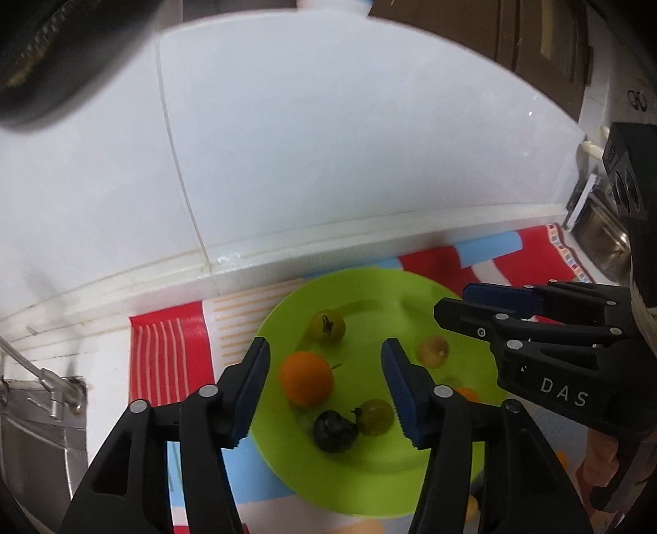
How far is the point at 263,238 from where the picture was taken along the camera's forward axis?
0.710 ft

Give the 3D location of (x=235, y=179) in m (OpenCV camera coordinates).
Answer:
(-0.067, -0.074, 0.168)

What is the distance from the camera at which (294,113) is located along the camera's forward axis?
0.15 metres

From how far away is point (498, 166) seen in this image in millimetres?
235

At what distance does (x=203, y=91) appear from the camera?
0.368 ft

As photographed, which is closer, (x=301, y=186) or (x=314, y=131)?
(x=314, y=131)

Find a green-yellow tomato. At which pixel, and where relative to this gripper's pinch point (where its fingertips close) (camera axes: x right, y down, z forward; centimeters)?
(327, 325), offset (0.2, 0.2, 6.8)

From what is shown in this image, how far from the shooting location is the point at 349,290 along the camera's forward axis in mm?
231

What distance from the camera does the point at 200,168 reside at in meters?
0.15

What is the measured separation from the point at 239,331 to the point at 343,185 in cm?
15.5

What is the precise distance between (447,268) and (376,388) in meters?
0.17

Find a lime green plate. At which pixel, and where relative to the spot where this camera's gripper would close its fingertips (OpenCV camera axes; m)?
[369, 484], offset (0.030, 0.102, -0.006)

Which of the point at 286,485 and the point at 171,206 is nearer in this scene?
the point at 286,485

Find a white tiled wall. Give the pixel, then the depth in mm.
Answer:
[328,164], 184 mm

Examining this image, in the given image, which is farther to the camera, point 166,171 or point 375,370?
point 375,370

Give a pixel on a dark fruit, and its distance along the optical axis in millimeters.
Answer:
(334, 431), 138 millimeters

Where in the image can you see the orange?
(306, 377)

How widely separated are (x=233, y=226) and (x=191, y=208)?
0.130 feet

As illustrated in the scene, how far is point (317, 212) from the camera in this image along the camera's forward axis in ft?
0.71

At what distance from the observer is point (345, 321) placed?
22.0 centimetres

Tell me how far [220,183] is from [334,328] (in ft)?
0.47

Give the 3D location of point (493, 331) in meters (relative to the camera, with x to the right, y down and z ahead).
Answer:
(0.080, 0.025, 0.099)
